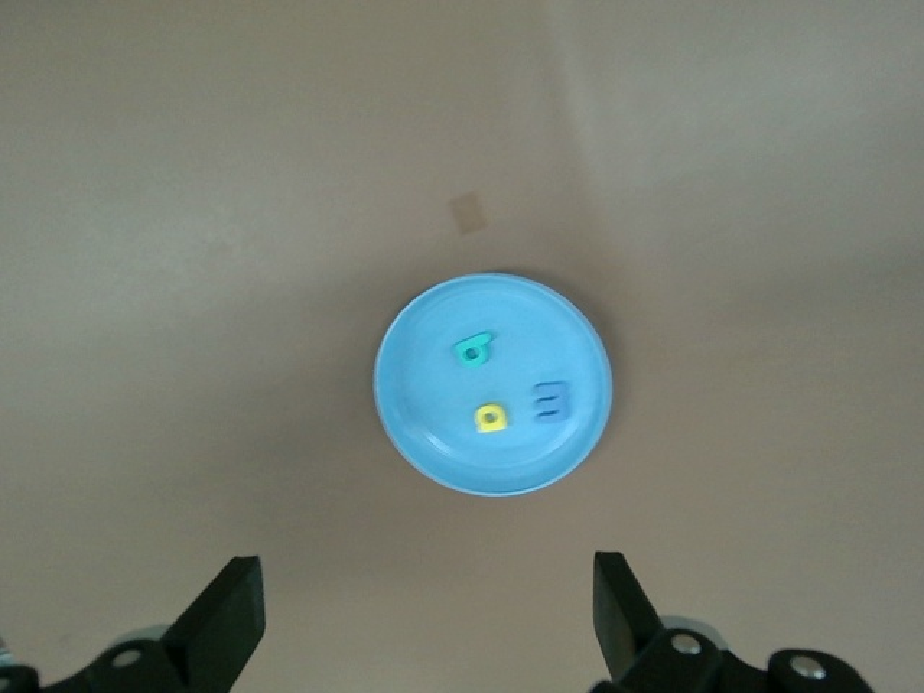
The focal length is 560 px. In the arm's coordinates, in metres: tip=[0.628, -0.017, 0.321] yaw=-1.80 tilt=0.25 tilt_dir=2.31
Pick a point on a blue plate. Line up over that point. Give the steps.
Blue plate: at (495, 381)
Spot straight below the gripper: (509, 314)
Error right in the picture ≈ -0.012 m
Error up in the picture ≈ -0.060 m
Picture right, in the arm's axes = (cos(yaw), sin(yaw)) = (cos(-1.80), sin(-1.80)) = (-0.227, -0.974)
Picture up, in the arm's axes = (-sin(yaw), cos(yaw)) = (0.974, -0.227)
Move = error right * picture right + error up * picture up = -0.012 * (-0.227, -0.974) + (-0.060) * (0.974, -0.227) = (-0.056, 0.025) m
New position = tip + move = (0.628, -0.017) + (-0.056, 0.025) = (0.572, 0.008) m
Length of the move = sqrt((-0.056)^2 + 0.025^2) = 0.061 m
Lined up already (within 0.02 m)? 0.061 >= 0.02, so no
